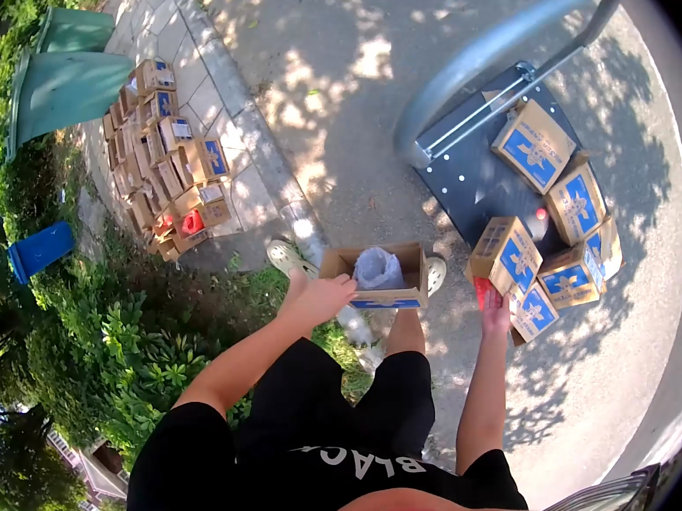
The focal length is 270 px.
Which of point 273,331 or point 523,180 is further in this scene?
point 523,180

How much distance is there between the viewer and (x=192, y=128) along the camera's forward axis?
1.126 metres

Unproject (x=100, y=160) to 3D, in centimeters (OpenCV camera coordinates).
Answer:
(-195.7, -79.3, 145.1)

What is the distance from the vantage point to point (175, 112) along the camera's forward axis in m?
1.097

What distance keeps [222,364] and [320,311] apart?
0.690ft

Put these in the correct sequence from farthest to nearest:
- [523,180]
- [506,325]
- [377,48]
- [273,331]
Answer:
1. [377,48]
2. [523,180]
3. [506,325]
4. [273,331]

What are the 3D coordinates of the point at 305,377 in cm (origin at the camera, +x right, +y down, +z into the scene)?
(-8.5, 30.4, 62.5)

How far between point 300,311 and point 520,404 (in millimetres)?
1544

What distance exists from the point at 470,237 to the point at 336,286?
546mm

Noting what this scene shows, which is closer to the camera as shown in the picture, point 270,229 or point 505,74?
point 505,74

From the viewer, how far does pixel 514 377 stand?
3.655ft

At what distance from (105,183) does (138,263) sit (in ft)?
2.563

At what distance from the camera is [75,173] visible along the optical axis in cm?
159.7

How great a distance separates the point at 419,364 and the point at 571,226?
2.021 feet

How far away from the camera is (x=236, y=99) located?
3.322 ft

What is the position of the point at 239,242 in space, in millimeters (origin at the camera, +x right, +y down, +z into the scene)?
(-504, -67, 1289)

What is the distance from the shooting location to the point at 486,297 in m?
0.641

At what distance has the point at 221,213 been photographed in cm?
118.4

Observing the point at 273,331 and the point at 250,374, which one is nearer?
the point at 250,374

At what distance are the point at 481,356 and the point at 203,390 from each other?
55.2 cm

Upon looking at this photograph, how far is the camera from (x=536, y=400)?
112.3 cm

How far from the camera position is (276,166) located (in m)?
1.093

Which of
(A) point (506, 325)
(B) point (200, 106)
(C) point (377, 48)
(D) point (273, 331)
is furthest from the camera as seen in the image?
(B) point (200, 106)
